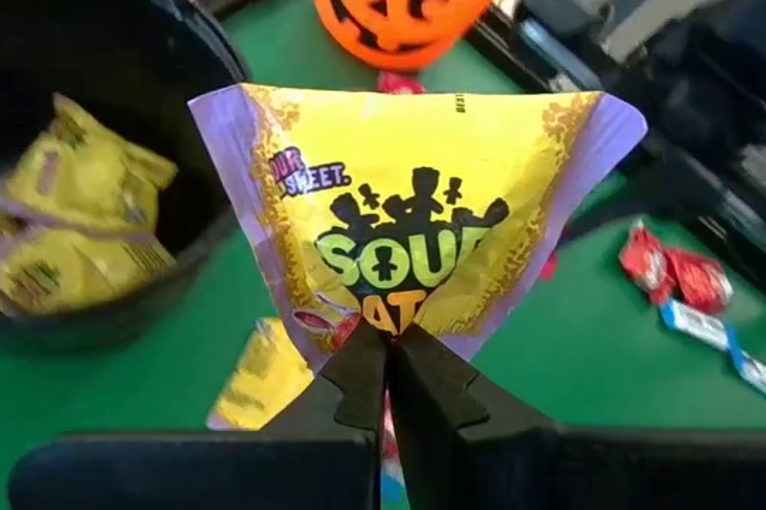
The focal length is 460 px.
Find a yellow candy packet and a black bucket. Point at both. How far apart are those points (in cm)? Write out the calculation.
Yellow candy packet: at (85, 182), depth ≈ 25.7 cm
Black bucket: at (131, 55), depth ≈ 24.4 cm
Offset across the image ≈ 7.3 cm
Depth offset = 25.7 - 24.4 = 1.3 cm
Total distance = √(offset across the image² + depth offset²) = √(7.3² + 1.3²) = 7.4 cm
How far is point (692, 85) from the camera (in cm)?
19.2
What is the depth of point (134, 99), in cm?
26.8
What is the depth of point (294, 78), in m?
0.41
